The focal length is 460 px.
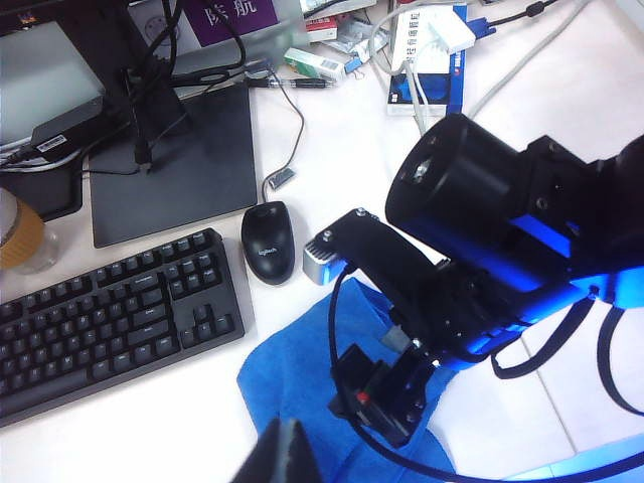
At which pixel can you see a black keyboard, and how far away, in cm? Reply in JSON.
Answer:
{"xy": [112, 313], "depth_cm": 51.7}

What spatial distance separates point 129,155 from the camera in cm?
65.8

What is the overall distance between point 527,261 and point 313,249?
5.37 inches

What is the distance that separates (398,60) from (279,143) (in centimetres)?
20.2

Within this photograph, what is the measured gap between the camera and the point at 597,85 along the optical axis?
0.59m

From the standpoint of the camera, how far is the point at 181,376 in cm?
51.1

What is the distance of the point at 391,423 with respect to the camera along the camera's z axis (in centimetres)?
24.8

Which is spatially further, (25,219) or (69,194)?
(69,194)

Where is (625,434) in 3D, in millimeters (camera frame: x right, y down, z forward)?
(268, 174, 416)

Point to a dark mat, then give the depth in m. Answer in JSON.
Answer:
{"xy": [171, 161], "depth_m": 0.641}

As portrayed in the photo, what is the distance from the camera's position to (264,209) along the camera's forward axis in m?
0.56

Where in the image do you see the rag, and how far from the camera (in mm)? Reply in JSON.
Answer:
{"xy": [302, 372], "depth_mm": 463}

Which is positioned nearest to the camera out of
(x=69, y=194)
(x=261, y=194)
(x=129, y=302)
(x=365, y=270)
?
(x=365, y=270)

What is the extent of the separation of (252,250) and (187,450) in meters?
0.22

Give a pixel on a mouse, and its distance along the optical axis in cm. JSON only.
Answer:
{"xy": [267, 242], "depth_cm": 52.9}

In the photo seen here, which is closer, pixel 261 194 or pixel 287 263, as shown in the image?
pixel 287 263

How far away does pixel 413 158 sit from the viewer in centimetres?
23.4

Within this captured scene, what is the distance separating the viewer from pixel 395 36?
0.66 m

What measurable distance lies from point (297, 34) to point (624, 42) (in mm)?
450

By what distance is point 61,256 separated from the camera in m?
0.61

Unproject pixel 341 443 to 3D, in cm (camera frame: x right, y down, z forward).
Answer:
(1.0, 18.6, 42.4)
